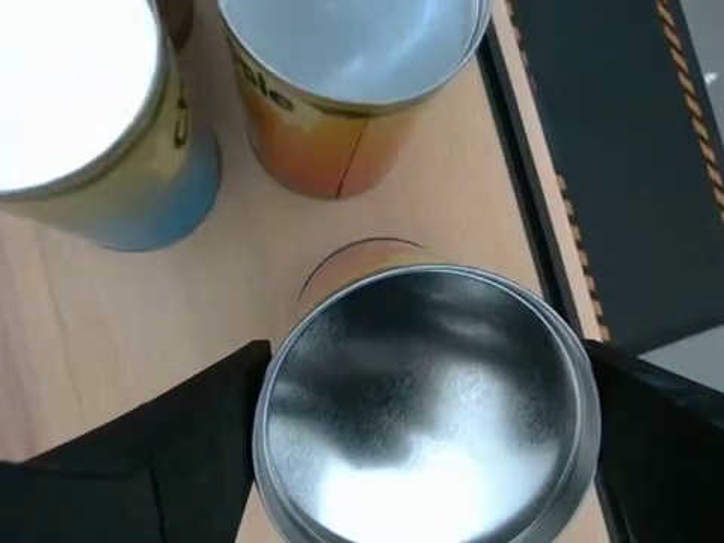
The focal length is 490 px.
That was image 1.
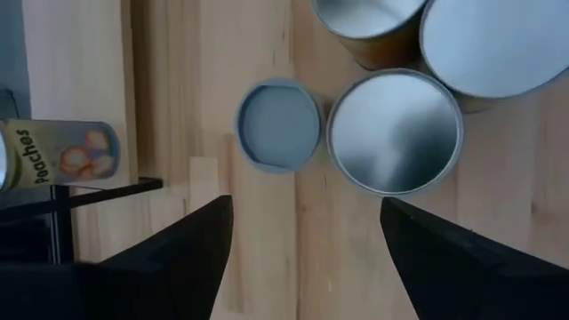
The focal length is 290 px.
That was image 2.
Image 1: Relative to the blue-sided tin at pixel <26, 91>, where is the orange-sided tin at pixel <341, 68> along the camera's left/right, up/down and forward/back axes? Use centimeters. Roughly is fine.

right: 7, up: 1, forward: 1

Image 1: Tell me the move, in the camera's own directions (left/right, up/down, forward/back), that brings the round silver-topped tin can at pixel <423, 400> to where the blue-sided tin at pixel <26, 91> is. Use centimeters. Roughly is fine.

left: 8, up: 6, forward: 1

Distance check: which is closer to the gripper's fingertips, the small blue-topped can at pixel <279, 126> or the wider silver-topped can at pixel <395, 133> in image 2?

wider silver-topped can

